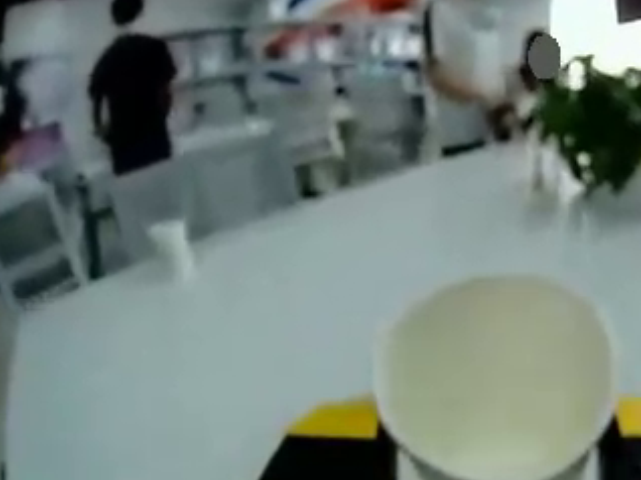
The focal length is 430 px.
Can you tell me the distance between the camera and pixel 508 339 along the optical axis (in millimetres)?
107

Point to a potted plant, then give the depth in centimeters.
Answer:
[623, 124], 54.7 centimeters

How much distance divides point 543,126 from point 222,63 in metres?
4.576

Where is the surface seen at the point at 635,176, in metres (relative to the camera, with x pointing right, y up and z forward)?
(0.546, 0.112, 0.597)

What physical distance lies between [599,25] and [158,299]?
579.2 centimetres

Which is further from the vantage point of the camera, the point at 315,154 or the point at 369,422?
the point at 315,154

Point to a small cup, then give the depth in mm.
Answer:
(172, 249), 716 mm

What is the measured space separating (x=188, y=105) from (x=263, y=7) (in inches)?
56.87

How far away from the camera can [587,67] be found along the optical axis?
0.606 meters

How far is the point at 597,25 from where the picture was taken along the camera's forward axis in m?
4.132

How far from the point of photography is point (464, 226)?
71.8 centimetres

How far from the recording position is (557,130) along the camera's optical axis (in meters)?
0.653

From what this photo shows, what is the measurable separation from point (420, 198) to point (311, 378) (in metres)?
0.584

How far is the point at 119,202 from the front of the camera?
2.739ft

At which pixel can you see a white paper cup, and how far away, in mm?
[496, 362], 108 mm

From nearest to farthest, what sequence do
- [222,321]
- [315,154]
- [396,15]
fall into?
1. [222,321]
2. [315,154]
3. [396,15]

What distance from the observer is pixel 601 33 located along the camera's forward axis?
4.118 meters

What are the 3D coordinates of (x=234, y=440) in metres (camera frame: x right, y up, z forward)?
(-0.094, -0.181, 0.366)

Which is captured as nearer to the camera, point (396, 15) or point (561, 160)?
point (561, 160)

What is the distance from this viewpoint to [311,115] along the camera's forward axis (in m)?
2.872
